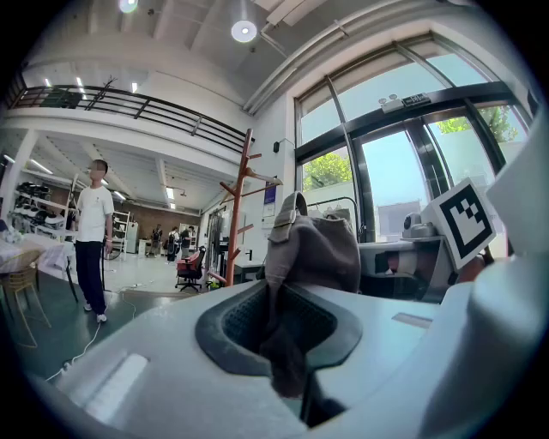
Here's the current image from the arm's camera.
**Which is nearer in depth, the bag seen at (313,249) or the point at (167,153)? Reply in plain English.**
The bag seen at (313,249) is closest.

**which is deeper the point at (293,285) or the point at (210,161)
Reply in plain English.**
I think the point at (210,161).

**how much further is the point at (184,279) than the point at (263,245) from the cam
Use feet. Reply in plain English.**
Roughly 2.6 ft.

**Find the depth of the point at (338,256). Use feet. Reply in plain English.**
Depth: 0.4 ft.

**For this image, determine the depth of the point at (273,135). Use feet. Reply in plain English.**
It's roughly 7.6 ft from the lens.

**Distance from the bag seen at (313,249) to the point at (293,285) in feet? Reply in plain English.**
It's about 0.1 ft.

